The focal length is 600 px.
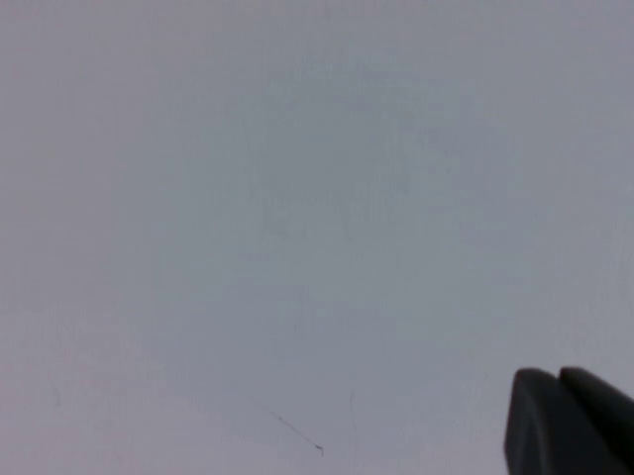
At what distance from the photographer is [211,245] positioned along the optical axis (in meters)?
0.32

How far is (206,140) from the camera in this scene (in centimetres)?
31.9

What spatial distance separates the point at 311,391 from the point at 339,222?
92 mm

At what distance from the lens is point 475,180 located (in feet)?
0.99

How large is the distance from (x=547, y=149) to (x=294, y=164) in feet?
0.41

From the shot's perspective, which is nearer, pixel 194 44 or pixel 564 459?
pixel 564 459

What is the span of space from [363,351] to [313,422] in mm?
47

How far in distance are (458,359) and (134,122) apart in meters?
0.21

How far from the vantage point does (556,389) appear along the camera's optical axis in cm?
10.1

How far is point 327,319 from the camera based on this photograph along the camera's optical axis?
0.32 meters

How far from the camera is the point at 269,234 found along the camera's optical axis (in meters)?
0.32

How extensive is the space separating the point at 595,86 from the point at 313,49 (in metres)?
0.14

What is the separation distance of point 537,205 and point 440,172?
0.165ft

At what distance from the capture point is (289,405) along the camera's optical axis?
0.32 meters

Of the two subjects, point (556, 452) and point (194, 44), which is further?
point (194, 44)

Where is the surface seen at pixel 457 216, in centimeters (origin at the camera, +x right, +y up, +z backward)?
(7.5, 1.4, -30.4)

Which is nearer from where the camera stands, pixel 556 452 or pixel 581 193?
pixel 556 452

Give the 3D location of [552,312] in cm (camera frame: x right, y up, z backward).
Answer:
(12.2, -3.4, -30.2)

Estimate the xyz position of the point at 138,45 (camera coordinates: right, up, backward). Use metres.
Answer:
(-0.091, 0.107, -0.322)

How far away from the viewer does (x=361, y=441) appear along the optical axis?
0.32m

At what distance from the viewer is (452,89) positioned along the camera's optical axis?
0.30m
